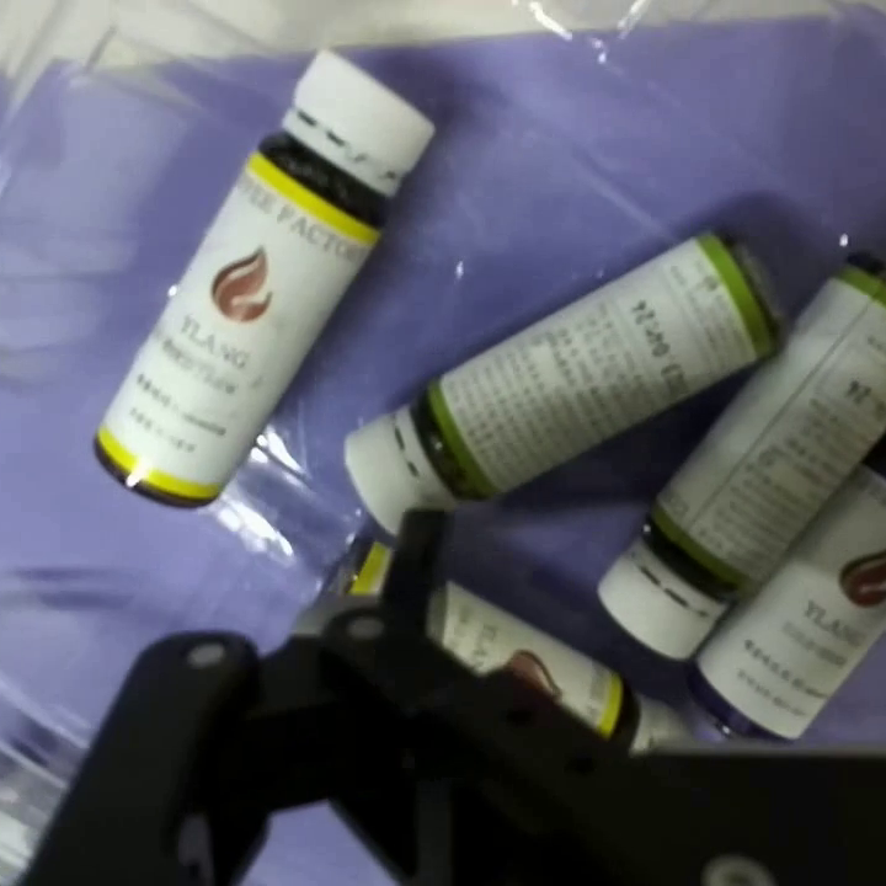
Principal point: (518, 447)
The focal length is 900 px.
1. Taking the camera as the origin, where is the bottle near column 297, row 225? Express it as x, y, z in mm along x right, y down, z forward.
[-37, -37, 151]
